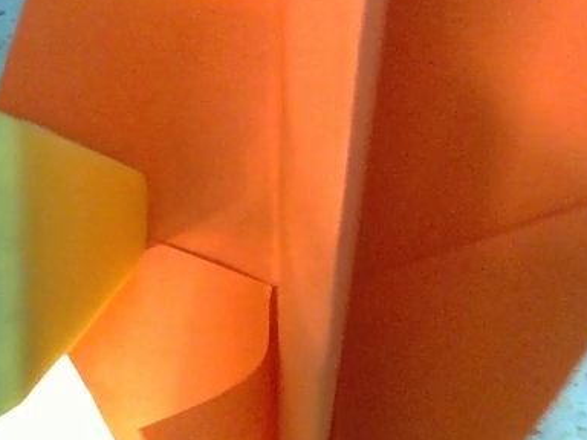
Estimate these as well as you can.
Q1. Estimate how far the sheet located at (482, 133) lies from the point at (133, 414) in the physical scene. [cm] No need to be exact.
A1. 7 cm

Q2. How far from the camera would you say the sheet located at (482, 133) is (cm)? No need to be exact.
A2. 9 cm

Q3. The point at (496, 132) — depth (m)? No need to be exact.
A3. 0.09 m

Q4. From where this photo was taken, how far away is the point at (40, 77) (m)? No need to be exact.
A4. 0.10 m

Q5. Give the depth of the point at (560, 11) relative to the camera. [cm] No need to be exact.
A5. 9 cm

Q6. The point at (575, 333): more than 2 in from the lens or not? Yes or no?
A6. yes

